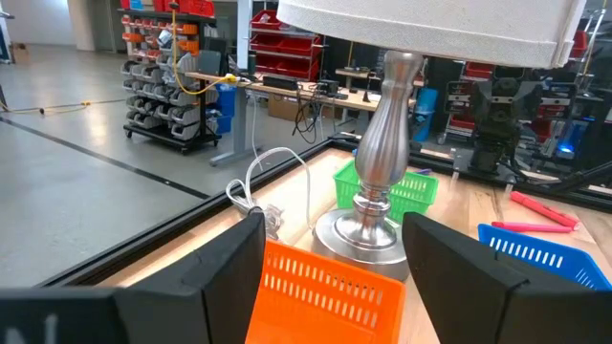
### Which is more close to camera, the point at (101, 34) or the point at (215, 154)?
The point at (215, 154).

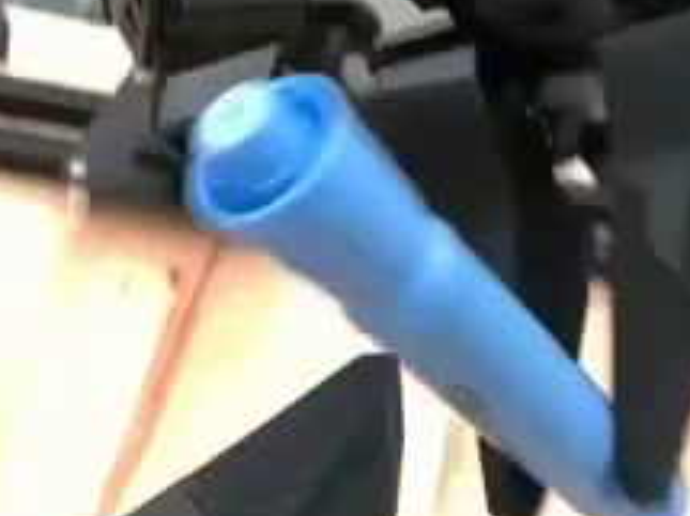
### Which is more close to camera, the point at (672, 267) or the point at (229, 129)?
The point at (229, 129).

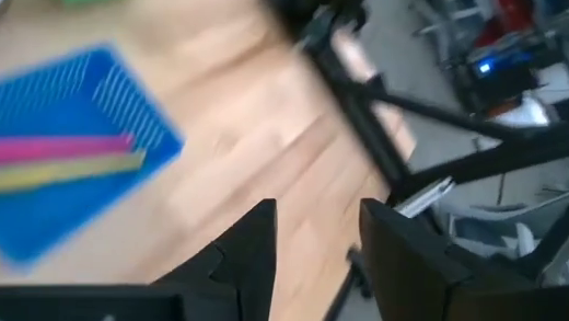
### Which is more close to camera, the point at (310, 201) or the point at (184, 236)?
The point at (184, 236).

